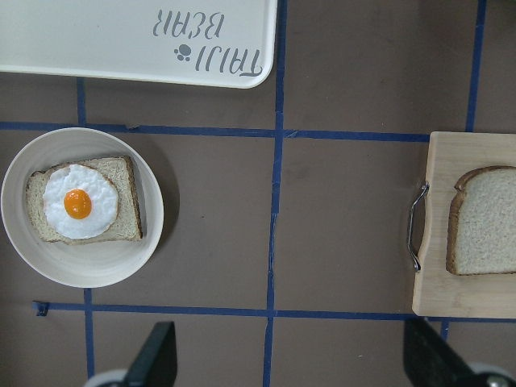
Query: Could you work out the full three-part move from my fingertips to the bread @ (115, 168)? I need it in cm. Leave out the unit. Count right and down and forward as positive.
Result: (-18.7, -5.5, 30.2)
Query: So how far away from us is the plate @ (101, 264) in this picture? I need it in cm. Leave out the unit.
Result: 48.6
Query: how far is the egg slice in front of gripper along the direction its pointing
I need it in cm. Leave out the unit.
Result: 29.1
Query: how about the egg slice, up or down from the gripper's centerline in the gripper cam?
Result: up
Query: Determine the left-right offset of the egg slice from the fingertips. I need it in cm. Leave out the unit. Use signs: + is right.
Result: -22.8
